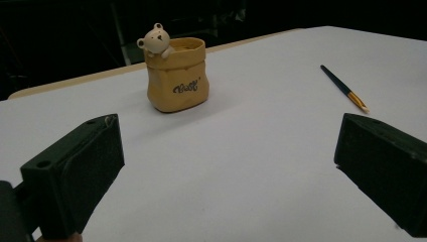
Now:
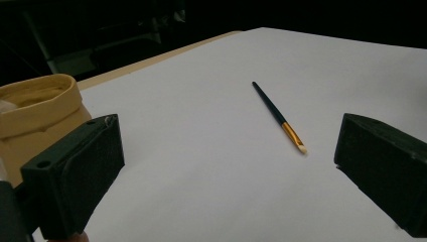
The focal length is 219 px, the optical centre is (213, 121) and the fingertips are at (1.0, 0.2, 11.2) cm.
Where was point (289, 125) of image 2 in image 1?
[354, 94]
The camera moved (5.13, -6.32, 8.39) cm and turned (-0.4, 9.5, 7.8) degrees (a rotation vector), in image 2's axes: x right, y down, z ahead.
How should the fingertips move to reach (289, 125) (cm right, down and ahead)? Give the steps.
In image 1: (354, 94)
Lens distortion: small
Without the rotation = (354, 94) rotated by (0.4, -9.5, -7.8) degrees = (303, 80)
Shift in y = 80 - 125 = -45 px
Pixels from centre = 80 - 121 = -41 px
Depth = (focal length * move down - pixels from centre * move ahead) / shift = (219 * (-6.32) - (-41) * 8.39) / (-45) = (-1384.08 - (-343.99)) / (-45) = -1040.09 / (-45) = 23.1 cm
Right of the camera = (x - centre x) * depth / focal length = (289 - 213) * 23.1 / 219 = 8.0 cm
Down from the camera = (y - centre y) * depth / focal length = (125 - 121) * 23.1 / 219 = 0.4 cm
Offset = (right, down, depth) - fingertips = (8.0, 0.4, 23.1) - (1.0, 0.2, 11.2) = (7.0, 0.2, 11.9) cm
Between the fingers? no
